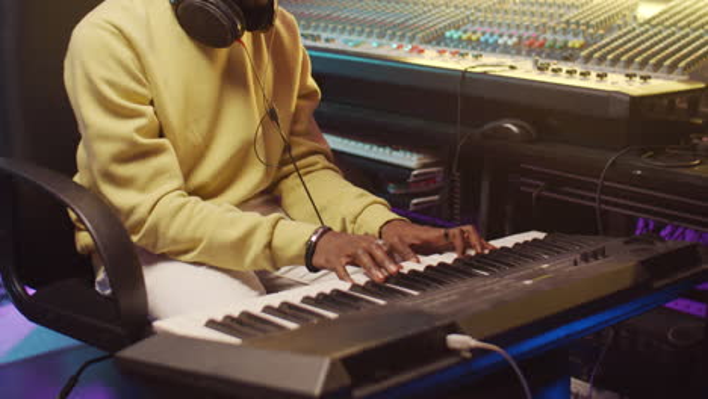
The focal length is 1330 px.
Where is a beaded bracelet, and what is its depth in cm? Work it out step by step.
Location: (313, 247)
Endpoints: (307, 269), (321, 225)
Size in the image = √((321 − 307)² + (269 − 225)²) = 46 px
True size ≈ 7.4 cm
Depth = focal length × true size / size in the image = 1330 × 7.4 / 46 = 214.0 cm
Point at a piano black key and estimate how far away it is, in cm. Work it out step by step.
Location: (230, 330)
Endpoints: (206, 322), (259, 334)
Size in the image = √((259 − 206)² + (334 − 322)²) = 54 px
True size ≈ 7.3 cm
Depth = focal length × true size / size in the image = 1330 × 7.3 / 54 = 179.8 cm
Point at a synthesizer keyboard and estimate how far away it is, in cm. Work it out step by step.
Location: (381, 151)
Endpoints: (324, 136), (440, 170)
Size in the image = √((440 − 324)² + (170 − 136)²) = 121 px
True size ≈ 25.9 cm
Depth = focal length × true size / size in the image = 1330 × 25.9 / 121 = 284.7 cm
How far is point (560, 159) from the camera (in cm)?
248.5
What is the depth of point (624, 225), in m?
2.906
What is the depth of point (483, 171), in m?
2.671
